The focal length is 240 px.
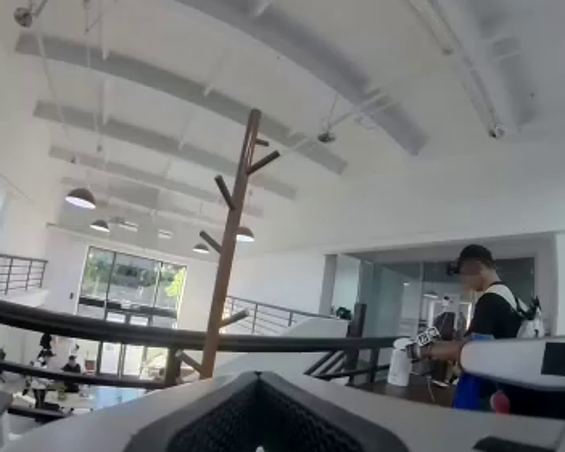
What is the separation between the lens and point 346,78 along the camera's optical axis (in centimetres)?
257.9

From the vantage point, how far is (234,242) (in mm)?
563

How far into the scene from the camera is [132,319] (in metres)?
5.25

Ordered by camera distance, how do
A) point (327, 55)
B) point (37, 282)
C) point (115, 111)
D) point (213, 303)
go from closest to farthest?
point (213, 303) < point (327, 55) < point (115, 111) < point (37, 282)

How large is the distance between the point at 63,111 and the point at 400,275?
712.9cm

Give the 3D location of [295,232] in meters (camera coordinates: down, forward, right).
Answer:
(0.134, 5.200, 0.278)

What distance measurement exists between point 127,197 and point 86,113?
92.94 inches

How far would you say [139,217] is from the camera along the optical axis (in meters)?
5.81

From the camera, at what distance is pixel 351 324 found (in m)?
3.55

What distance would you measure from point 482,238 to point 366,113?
86.06 inches

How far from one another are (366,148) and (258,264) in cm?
371.1

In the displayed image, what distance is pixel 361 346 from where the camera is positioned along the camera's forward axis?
1484 millimetres

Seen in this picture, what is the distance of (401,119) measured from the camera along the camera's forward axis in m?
3.00

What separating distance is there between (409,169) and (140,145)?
456.7 centimetres

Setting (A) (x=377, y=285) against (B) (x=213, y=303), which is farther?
(A) (x=377, y=285)

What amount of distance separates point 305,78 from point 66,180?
230.34 inches

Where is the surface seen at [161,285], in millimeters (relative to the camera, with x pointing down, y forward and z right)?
(1532, 5778, -3166)

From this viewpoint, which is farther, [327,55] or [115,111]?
[115,111]

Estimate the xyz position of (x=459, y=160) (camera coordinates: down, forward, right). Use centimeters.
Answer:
(-100.6, 314.8, 258.0)

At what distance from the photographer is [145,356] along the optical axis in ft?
16.69

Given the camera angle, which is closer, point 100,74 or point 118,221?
point 100,74

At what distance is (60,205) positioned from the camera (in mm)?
4684

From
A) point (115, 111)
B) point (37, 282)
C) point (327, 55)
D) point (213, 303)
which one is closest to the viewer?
point (213, 303)
